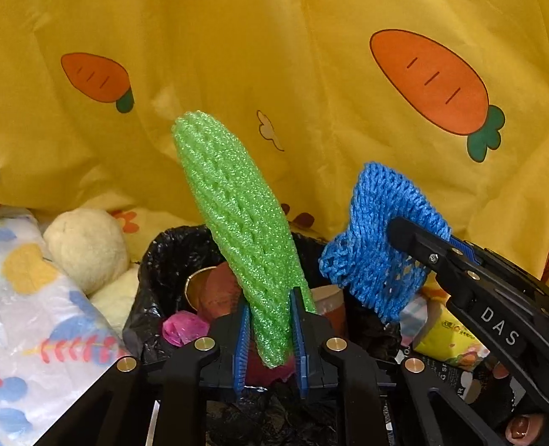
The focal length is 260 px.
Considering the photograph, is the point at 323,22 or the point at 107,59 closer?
the point at 323,22

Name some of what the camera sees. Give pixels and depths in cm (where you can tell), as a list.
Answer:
- crumpled pink bag (184, 327): 13.8 cm
- green foam net sleeve (241, 234)
- black bag (174, 260): 24.5 cm
- cream plush ball (85, 247): 25.9 cm
- flowered cloth (1, 323)
- paper cup (331, 306): 23.4 cm

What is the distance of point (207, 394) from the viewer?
0.199 ft

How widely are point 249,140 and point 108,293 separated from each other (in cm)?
29.7

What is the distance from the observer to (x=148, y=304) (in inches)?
5.96

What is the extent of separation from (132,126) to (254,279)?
15.69 inches

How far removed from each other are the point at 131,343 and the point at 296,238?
0.732 ft

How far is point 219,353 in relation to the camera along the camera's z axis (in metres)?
0.073

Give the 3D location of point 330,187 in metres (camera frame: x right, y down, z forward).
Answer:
(0.074, -0.047, 0.329)

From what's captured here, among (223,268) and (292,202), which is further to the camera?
(292,202)

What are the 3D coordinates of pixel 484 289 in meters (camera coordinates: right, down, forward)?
(0.082, 0.025, 0.072)

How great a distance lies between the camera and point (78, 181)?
1.183 ft

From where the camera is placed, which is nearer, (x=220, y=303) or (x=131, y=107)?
(x=220, y=303)

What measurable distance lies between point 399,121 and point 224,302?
23.6cm

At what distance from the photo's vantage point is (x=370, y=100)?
233mm

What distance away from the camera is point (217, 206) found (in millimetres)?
99

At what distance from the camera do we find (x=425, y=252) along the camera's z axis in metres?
0.119

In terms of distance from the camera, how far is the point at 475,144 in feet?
0.638
